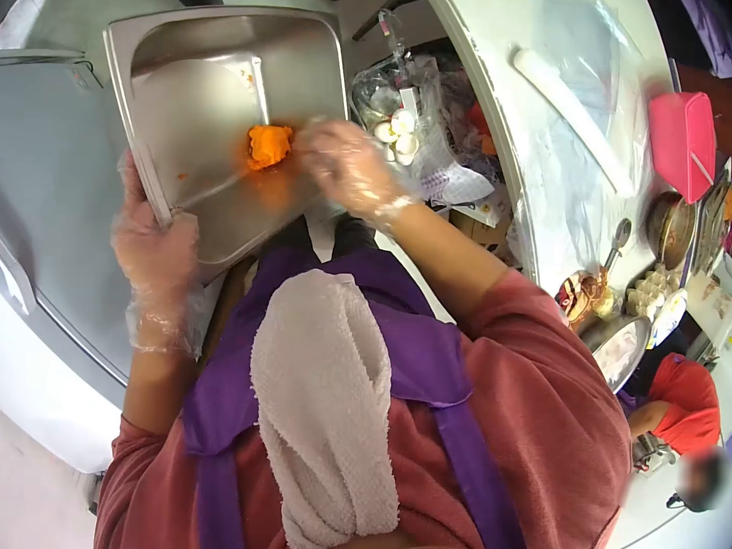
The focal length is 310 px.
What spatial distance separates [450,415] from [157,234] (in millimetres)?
244

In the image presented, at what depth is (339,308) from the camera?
187mm

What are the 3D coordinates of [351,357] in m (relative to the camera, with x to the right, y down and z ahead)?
(-0.007, 0.044, 0.163)

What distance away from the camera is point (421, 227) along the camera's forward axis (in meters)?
0.335

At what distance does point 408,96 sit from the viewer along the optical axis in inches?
20.87

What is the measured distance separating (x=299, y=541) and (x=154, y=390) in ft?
0.649

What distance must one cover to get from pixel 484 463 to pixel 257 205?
460 mm

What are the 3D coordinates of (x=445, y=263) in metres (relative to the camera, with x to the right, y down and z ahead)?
(0.088, -0.013, 0.338)

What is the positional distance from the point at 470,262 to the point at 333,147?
192mm

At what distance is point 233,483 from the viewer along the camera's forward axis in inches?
5.46

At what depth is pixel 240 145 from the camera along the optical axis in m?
0.430

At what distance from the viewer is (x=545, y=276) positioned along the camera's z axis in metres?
0.498

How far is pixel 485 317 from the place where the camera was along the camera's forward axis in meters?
0.318

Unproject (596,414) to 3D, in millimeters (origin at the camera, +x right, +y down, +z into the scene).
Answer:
(164, 90, 156)

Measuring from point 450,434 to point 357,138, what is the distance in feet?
0.954

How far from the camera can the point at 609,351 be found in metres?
0.586

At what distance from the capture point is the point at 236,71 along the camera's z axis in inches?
14.63
